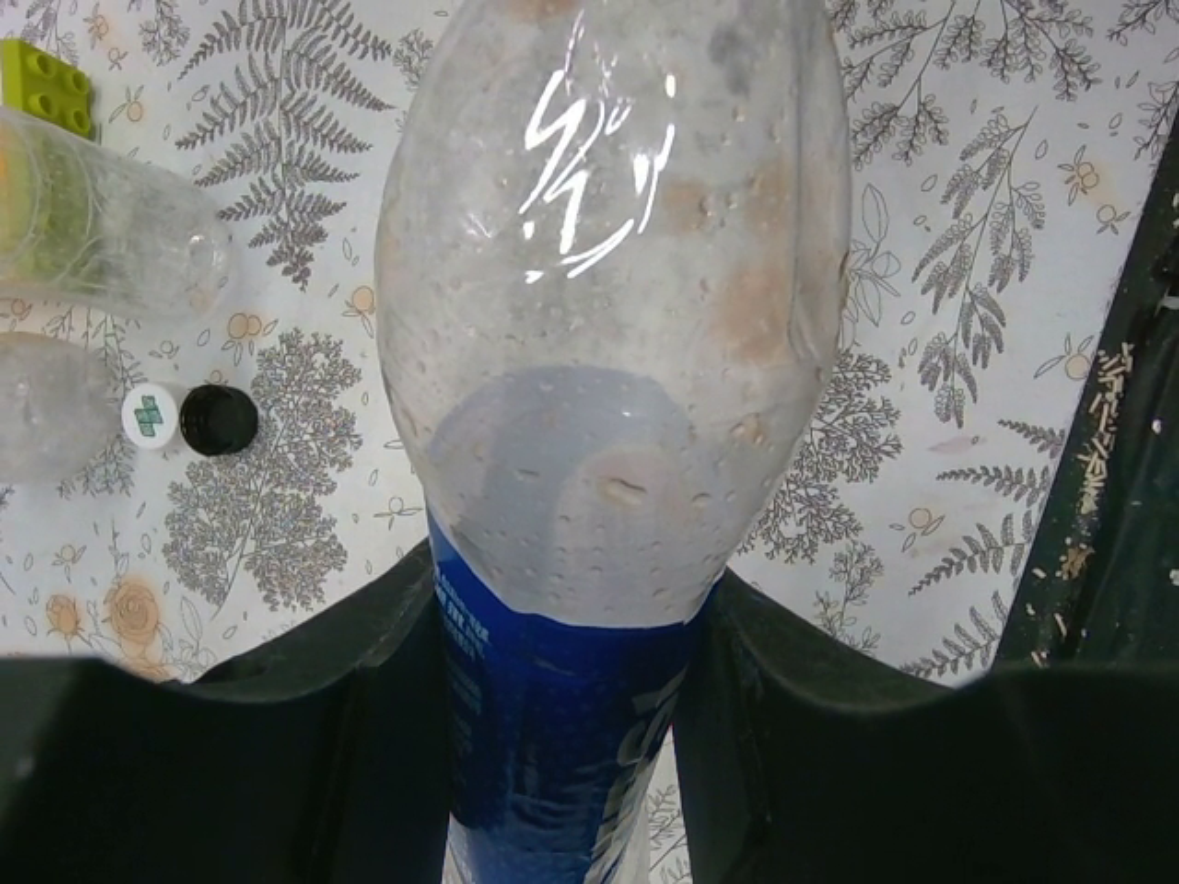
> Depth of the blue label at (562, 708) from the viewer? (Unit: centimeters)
Roughly 9.0 cm.
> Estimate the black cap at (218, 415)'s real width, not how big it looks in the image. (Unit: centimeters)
Roughly 3.2 cm.
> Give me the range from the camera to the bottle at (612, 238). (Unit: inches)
Roughly 2.8 in.
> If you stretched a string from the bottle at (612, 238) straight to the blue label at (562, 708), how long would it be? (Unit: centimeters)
Roughly 5.7 cm.
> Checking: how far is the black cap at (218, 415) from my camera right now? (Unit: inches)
Roughly 12.2 in.
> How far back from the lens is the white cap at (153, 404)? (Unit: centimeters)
Roughly 30.7 cm.
